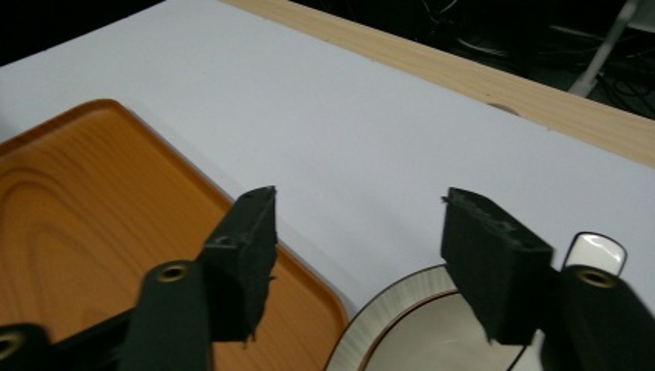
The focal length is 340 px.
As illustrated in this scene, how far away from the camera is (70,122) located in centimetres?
35.9

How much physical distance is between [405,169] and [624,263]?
0.511 feet

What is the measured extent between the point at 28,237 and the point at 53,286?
6.3cm

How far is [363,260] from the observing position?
23.0 centimetres

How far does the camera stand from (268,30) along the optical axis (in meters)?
0.464

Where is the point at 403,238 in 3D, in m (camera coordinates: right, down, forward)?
(0.055, 0.038, 0.238)

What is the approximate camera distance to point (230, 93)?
375 mm

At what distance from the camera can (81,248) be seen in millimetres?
257

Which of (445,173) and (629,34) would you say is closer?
(445,173)

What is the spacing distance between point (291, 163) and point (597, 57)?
1.526m

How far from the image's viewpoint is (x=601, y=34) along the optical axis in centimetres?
154.8

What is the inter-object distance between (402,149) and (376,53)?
199 millimetres

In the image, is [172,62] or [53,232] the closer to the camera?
[53,232]

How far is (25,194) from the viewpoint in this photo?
300 mm

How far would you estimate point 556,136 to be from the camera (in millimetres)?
290

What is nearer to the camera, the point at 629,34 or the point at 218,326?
the point at 218,326

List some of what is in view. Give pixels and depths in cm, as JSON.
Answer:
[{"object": "plate", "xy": [402, 331], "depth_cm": 13.2}]

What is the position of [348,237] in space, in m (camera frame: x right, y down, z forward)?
(0.015, 0.038, 0.243)
